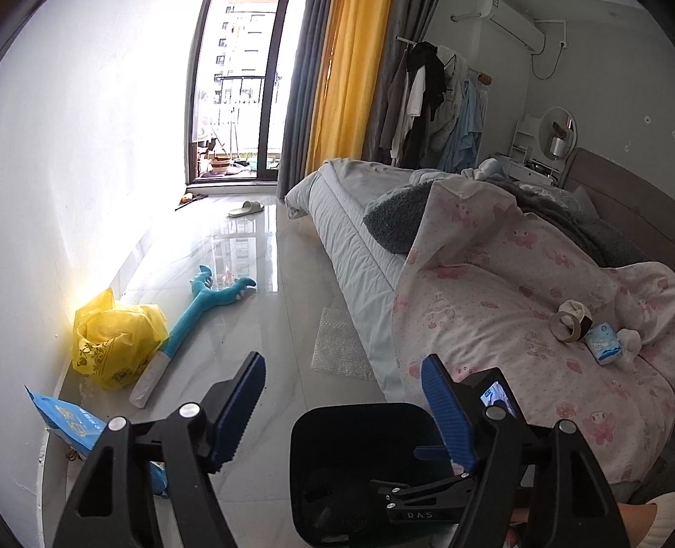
30 cm: is the crumpled yellow bag farther than that from the camera? Answer yes or no.
Answer:
Yes.
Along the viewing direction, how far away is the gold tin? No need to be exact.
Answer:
Not visible.
how far the point at (202, 110) from the point at (430, 326)
No need to be exact.
Answer:
235 cm.
Along the optical axis, what's the offset from the point at (391, 224) to the point at (327, 141)? No need to be exact.
Answer:
132 cm.
Locate the tape roll with one point.
Answer:
(566, 325)
